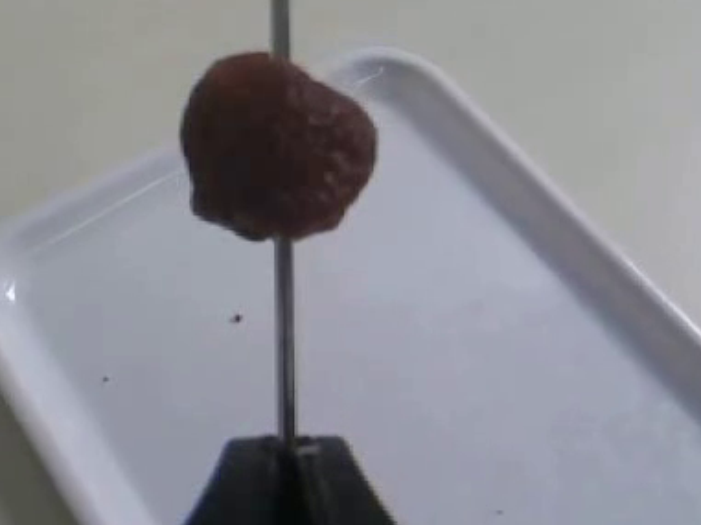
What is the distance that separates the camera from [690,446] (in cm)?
29.3

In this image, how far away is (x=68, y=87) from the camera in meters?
0.33

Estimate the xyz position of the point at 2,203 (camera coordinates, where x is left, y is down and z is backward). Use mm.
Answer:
(119, -20, -302)

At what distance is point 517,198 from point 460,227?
0.084 feet

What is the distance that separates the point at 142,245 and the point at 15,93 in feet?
0.27

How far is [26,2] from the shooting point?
0.35 meters

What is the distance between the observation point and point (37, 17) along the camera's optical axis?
1.135 feet

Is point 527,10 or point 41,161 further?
point 527,10

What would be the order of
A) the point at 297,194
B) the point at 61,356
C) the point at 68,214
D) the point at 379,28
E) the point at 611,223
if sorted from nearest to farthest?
the point at 297,194 < the point at 61,356 < the point at 68,214 < the point at 611,223 < the point at 379,28

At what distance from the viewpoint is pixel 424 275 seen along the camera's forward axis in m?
0.31

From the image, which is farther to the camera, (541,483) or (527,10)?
(527,10)

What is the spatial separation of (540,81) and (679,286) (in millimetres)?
97

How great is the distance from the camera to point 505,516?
0.895 ft

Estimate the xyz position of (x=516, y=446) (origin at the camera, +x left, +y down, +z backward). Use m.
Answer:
(-0.051, 0.057, -0.284)

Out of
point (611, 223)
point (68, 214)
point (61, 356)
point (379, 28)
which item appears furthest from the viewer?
point (379, 28)

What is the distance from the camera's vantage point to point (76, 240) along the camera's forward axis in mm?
296

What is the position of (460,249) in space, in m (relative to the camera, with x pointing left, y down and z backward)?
(-0.038, -0.004, -0.318)

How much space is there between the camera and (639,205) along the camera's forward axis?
13.42 inches

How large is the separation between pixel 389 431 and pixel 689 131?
176mm

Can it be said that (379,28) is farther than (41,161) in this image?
Yes

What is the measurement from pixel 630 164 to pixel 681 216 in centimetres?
2.7

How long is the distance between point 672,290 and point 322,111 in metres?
0.25

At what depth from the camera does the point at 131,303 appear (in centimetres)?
28.8
